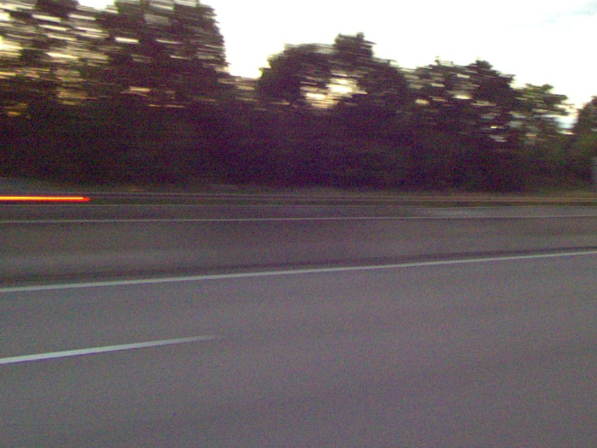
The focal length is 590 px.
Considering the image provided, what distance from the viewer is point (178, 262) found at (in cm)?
985

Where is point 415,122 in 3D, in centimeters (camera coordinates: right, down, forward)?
(905, -752, 4471)

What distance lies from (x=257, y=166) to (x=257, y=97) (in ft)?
21.7

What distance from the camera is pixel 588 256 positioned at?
13.3 m

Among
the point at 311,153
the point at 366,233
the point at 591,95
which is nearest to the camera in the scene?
the point at 366,233

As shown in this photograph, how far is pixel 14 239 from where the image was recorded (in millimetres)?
8810

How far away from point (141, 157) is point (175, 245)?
1041 inches

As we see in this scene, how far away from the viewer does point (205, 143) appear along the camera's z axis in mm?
39349

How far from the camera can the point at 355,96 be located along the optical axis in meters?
43.0

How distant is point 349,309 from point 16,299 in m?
4.03

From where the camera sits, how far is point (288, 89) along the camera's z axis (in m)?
43.2

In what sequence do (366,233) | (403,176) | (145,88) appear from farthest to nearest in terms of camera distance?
1. (403,176)
2. (145,88)
3. (366,233)

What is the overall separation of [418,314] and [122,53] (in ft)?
99.6

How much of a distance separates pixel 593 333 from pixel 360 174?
3714 cm

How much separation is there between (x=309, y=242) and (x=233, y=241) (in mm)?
1518

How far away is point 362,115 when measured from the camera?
4300 centimetres

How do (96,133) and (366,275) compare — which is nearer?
(366,275)

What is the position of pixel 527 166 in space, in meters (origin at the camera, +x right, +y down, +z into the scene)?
(20.01, -4.82, 50.33)

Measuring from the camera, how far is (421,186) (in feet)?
152

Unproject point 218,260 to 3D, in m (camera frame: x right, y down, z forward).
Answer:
(-1.35, 0.60, 10.21)

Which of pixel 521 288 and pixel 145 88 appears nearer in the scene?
pixel 521 288

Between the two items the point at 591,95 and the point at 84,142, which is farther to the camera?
the point at 591,95

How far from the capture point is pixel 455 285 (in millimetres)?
8879
